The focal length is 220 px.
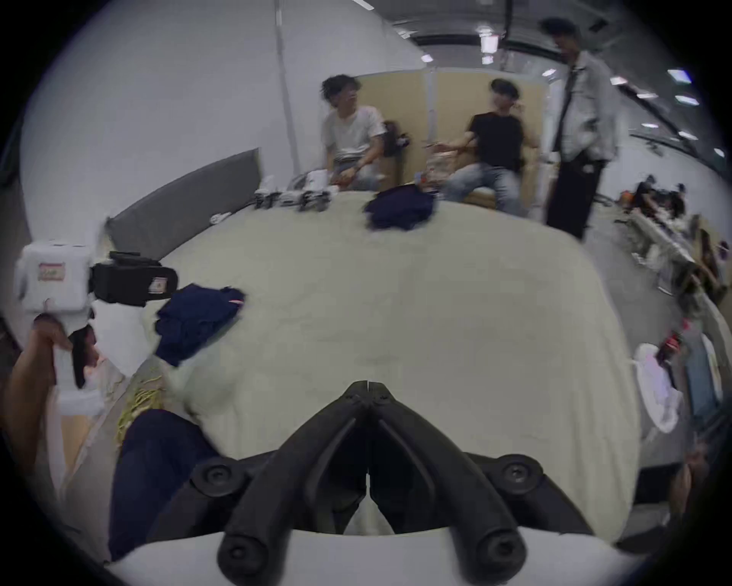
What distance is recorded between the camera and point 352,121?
1.21m

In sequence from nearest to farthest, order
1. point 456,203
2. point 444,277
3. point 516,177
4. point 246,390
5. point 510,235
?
point 246,390
point 444,277
point 510,235
point 456,203
point 516,177

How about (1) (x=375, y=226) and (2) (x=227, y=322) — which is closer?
(2) (x=227, y=322)

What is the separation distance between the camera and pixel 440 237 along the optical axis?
674 millimetres

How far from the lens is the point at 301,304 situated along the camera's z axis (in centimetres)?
49.0

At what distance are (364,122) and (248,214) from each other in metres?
1.00

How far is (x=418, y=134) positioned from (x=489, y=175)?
81.9 cm

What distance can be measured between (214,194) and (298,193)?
61.7 centimetres

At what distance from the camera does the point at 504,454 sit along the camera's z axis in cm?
21.3

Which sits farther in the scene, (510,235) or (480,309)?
(510,235)

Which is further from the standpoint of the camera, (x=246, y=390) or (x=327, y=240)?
(x=327, y=240)

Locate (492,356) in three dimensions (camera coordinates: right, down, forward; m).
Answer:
(0.229, 0.115, 0.342)

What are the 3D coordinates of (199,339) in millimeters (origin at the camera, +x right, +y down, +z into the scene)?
(-384, 106, 399)

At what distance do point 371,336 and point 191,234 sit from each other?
1324 mm

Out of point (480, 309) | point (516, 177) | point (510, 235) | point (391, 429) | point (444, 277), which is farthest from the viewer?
point (516, 177)

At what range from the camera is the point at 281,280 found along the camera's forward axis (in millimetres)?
573

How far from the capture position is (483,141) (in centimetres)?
116.8

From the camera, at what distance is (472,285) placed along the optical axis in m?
0.49

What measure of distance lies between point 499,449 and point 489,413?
6.2 centimetres

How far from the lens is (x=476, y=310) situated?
1.403 feet

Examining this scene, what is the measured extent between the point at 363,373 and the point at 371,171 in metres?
1.42

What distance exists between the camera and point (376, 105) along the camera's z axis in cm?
150.3

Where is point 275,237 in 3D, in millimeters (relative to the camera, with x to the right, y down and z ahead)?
(-366, -225, 808)
